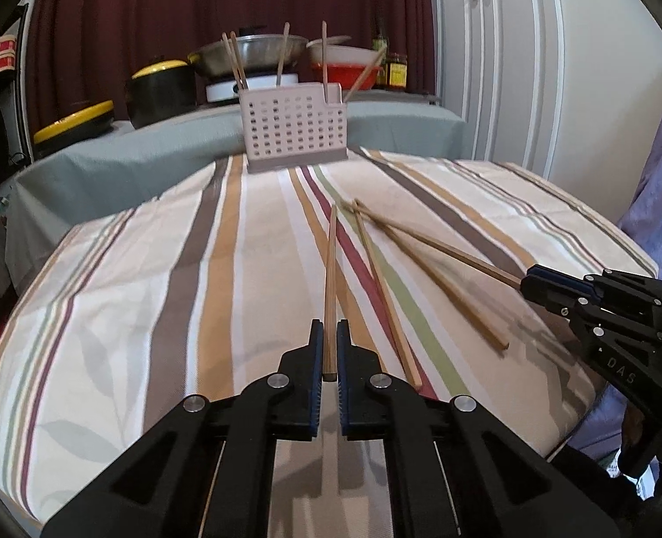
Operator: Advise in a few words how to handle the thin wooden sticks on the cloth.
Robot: Grip gently, one at a time.
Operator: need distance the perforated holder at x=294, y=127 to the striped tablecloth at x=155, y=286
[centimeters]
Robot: around 33.2 cm
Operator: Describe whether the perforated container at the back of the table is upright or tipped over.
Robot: The perforated container is standing upright.
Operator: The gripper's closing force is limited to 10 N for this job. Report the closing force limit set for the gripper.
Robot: The gripper's closing force is limited to 10 N.
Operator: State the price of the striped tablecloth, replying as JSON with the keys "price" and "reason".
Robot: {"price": null, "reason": "The price can't be told from the photo."}
